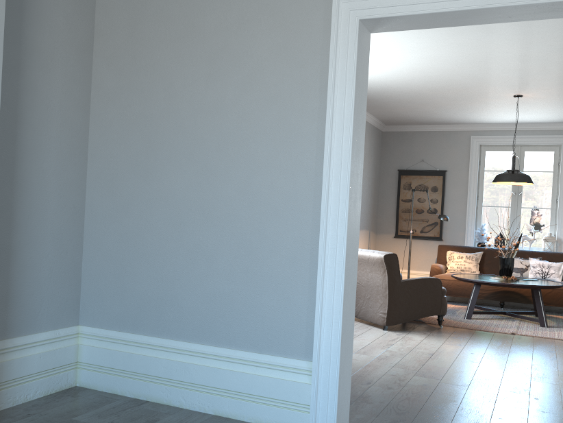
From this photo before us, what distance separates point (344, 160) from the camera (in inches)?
119

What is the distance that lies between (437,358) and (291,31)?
3.05 m

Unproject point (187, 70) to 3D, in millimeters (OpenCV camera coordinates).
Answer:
(-530, -788, 3415)

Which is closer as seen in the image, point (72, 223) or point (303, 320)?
point (303, 320)

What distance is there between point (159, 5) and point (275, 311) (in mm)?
1863

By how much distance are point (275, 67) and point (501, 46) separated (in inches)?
127

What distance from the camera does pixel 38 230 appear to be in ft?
10.9

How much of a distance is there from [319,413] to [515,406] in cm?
145

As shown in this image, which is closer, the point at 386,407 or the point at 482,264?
the point at 386,407

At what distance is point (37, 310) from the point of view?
334cm

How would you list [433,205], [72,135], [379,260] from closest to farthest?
[72,135], [379,260], [433,205]

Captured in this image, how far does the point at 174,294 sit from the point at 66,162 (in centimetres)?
100

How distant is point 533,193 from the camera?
31.0 feet

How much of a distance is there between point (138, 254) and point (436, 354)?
2.88 metres

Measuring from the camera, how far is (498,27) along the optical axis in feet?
16.7

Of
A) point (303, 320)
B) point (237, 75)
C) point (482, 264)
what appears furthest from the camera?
point (482, 264)

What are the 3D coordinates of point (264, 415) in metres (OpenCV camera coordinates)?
(-0.09, 1.05, 3.11)

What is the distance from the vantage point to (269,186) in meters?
3.19

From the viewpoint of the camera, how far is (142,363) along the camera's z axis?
3.42 m

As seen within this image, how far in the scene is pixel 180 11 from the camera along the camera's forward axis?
136 inches

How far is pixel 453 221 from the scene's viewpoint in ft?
32.2

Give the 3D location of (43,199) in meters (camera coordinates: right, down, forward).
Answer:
(-1.33, -0.07, 3.35)

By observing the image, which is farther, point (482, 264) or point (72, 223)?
point (482, 264)
